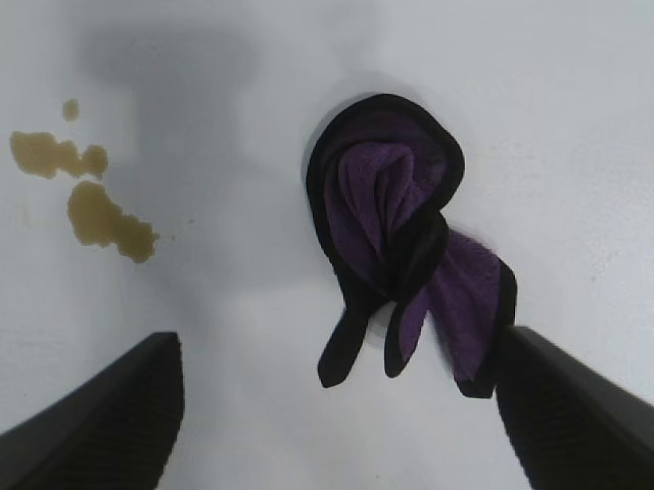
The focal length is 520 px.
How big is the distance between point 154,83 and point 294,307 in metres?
0.151

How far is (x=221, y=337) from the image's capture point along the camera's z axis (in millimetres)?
298

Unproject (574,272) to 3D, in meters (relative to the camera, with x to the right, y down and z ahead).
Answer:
(0.119, 0.019, 0.258)

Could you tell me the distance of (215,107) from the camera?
29.4 cm

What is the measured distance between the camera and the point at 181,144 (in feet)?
0.981

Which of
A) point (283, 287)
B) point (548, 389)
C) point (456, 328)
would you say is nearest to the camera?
point (548, 389)

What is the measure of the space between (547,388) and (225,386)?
0.231 m

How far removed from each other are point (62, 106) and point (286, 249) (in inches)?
6.30

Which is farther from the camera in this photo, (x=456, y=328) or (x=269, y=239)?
(x=269, y=239)

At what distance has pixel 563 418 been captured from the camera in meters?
0.092

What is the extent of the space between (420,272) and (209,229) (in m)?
0.128

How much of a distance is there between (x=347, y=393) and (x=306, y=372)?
25 mm

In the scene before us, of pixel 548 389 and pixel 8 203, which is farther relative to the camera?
pixel 8 203

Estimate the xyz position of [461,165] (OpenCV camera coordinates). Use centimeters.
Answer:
(6.5, -3.4, 26.1)

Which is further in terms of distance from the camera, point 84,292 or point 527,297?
point 84,292

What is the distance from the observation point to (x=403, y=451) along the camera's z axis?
0.277m

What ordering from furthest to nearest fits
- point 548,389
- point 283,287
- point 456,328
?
point 283,287 → point 456,328 → point 548,389

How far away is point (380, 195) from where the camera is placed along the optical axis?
0.249 meters

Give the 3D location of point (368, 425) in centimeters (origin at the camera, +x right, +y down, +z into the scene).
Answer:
(2.0, 10.2, 28.1)

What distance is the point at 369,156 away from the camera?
25.0 cm

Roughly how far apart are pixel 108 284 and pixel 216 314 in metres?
0.069

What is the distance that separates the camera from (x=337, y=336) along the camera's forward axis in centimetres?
28.3

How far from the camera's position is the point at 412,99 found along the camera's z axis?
0.271 meters
